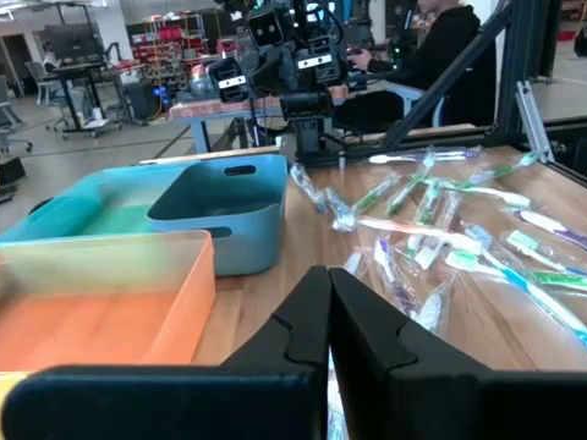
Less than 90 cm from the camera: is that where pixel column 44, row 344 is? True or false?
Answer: True
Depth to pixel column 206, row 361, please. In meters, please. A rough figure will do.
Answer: 0.32
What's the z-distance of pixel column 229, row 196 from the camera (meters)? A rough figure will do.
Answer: 0.58
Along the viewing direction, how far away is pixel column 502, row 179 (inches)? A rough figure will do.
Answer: 23
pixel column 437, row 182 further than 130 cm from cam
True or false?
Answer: False
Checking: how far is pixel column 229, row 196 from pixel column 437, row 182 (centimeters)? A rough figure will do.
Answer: 31
